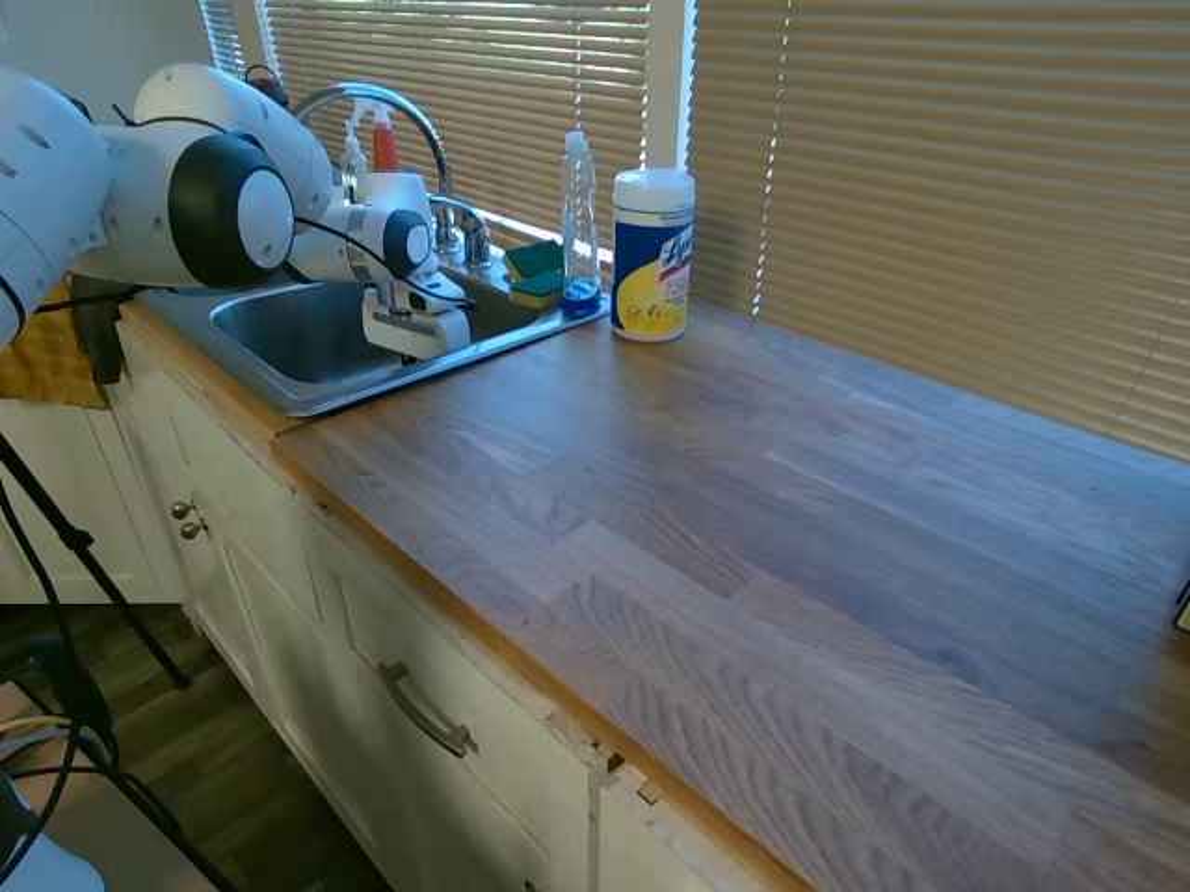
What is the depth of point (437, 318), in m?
0.978
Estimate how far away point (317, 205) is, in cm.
68.3
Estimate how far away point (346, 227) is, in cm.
87.4
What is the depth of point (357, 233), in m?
0.871
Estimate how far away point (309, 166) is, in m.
0.647
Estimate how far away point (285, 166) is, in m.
0.617
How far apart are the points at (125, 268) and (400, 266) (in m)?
0.403
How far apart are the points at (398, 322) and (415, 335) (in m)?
0.040
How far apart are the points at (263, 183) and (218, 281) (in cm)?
7.5
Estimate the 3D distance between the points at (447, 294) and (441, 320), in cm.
3.7
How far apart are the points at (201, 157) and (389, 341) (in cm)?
60.0
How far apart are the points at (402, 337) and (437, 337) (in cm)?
8.2
